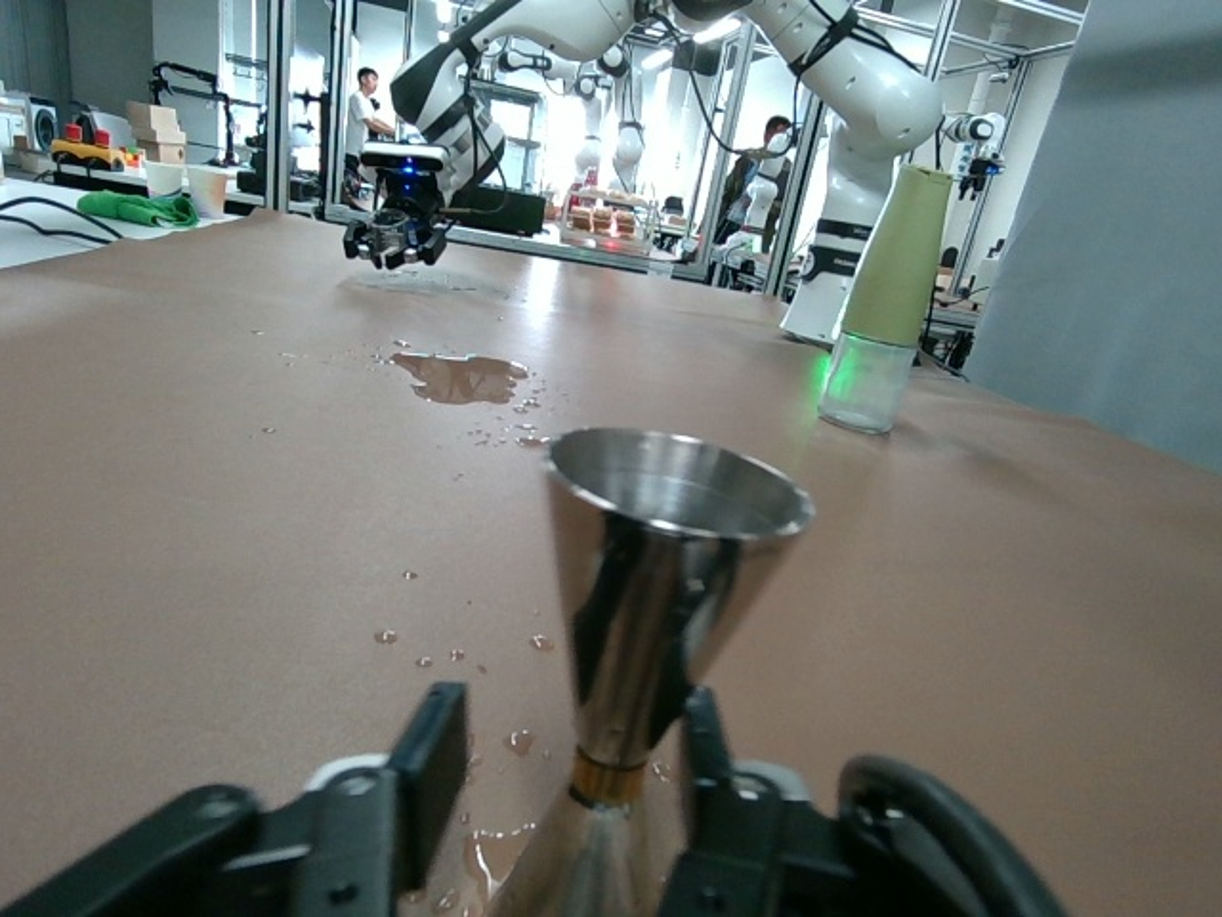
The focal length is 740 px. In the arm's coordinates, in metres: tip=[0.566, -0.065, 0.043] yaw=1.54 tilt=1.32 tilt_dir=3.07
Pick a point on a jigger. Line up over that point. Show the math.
Jigger: at (652, 545)
Where the gripper would land: (570, 746)
Gap right in the picture ≈ 0.006 m
Gap up in the picture ≈ -0.031 m (measured in the arm's xy plane; from this camera angle, the point appears above the landing spot)
Picture right, in the arm's axes = (cos(yaw), sin(yaw)) = (cos(1.54), sin(1.54)) = (0.031, 1.000)
Picture up, in the arm's axes = (-sin(yaw), cos(yaw)) = (-1.000, 0.031)
Move = gap right * picture right + gap up * picture up = 0.006 * (0.031, 1.000) + (-0.031) * (-1.000, 0.031) = (0.031, 0.005) m
Goal = tip + move = (0.566, -0.065) + (0.031, 0.005) = (0.597, -0.060) m
Distance to move = sqrt(0.031^2 + 0.005^2) = 0.031 m
Already lined up (within 0.02 m)? 0.031 >= 0.02, so no
